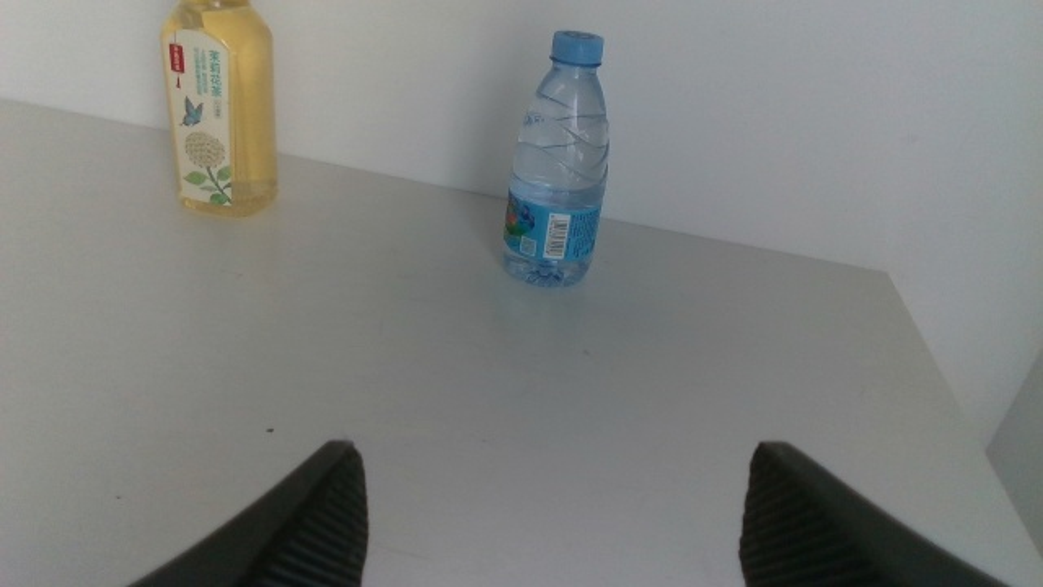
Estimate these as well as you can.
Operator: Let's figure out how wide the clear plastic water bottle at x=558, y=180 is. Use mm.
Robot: 61 mm
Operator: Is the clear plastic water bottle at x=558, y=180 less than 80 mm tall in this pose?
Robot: no
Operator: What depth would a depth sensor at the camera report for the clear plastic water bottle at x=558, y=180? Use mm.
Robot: 483 mm
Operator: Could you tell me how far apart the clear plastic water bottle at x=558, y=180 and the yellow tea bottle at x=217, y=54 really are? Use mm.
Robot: 244 mm
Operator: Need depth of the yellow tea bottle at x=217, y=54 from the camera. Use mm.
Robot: 496 mm
